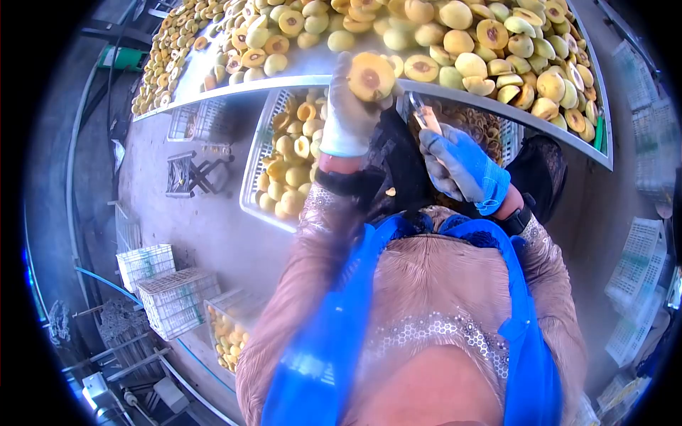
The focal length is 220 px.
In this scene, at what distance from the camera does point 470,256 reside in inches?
9.65

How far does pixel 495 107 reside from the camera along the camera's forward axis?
12.64 inches

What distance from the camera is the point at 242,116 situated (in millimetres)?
931

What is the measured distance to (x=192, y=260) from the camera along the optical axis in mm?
1285

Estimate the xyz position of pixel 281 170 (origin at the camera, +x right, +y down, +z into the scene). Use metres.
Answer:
(-0.237, -0.142, 0.617)

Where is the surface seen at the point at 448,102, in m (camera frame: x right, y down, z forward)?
(0.290, -0.379, 0.607)

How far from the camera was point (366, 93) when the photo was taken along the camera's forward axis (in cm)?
25.6

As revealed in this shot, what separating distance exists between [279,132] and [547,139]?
2.527 feet

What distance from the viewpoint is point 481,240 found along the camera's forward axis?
0.268 m

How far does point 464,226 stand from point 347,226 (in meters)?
0.180

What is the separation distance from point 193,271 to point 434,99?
1714mm

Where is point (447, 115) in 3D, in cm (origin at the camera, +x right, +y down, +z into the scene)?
(28.1, -32.7, 60.3)

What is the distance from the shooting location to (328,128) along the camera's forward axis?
276mm

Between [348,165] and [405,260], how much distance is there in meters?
0.154

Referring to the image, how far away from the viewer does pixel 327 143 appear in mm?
285

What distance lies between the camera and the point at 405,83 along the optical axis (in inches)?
13.71
